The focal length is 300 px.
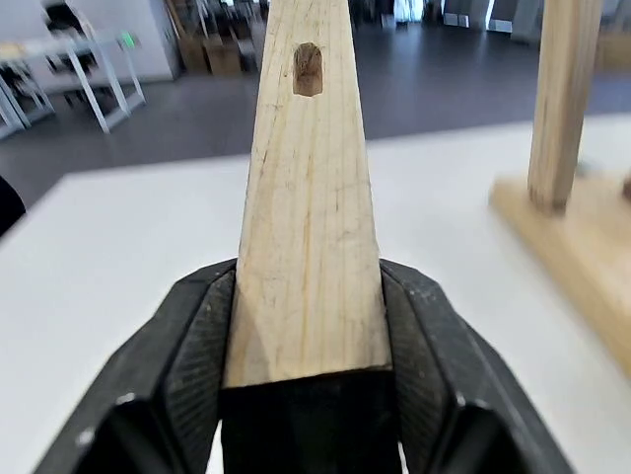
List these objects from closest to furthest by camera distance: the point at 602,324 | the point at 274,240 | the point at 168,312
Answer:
1. the point at 168,312
2. the point at 274,240
3. the point at 602,324

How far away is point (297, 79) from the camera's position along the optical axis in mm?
127

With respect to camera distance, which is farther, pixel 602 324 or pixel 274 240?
pixel 602 324

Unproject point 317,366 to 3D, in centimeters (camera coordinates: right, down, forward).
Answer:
(0.1, 2.8, 7.3)

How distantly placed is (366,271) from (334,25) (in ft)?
0.38

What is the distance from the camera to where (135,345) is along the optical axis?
5.7 cm

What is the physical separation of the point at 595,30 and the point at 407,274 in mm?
299

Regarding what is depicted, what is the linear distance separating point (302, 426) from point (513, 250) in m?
0.28

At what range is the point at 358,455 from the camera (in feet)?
0.23

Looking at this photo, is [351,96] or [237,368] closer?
[237,368]

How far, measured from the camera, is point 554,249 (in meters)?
0.24

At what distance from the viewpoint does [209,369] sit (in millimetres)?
66

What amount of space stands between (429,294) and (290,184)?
5.7cm

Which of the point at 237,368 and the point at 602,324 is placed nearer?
the point at 237,368

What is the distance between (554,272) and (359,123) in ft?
0.75

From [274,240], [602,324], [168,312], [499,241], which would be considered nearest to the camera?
[168,312]

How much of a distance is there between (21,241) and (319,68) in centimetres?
39.5

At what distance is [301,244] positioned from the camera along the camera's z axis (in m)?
0.09

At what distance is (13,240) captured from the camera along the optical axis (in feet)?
1.10

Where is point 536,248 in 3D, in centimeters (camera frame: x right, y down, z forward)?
(19.1, -0.4, 25.7)

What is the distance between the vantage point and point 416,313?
0.06 meters

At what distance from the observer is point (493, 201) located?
1.107 feet

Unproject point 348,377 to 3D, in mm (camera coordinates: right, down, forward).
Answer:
(8, 30, 72)
